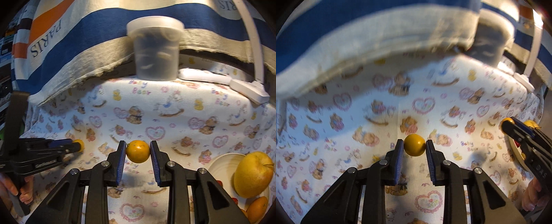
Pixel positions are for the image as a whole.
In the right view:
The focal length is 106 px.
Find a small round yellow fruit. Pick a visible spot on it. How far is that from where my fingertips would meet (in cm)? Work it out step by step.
Where the fingertips would meet: pixel (413, 142), depth ≈ 13.1 cm
Small round yellow fruit: pixel (415, 145), depth ≈ 11.6 cm
Forward = object depth - fingertip depth = 11.6 - 13.1 = -1.5 cm
Right of the fingertips ≈ 0.2 cm
Down from the fingertips ≈ 0.0 cm
Straight-line distance = sqrt(forward^2 + right^2 + down^2) = sqrt((-1.5)^2 + 0.2^2 + 0.0^2) = 1.5 cm
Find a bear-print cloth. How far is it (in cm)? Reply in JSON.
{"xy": [372, 120], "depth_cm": 15.9}
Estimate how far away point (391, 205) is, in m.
0.093
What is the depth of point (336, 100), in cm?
12.8
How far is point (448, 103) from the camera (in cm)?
16.0
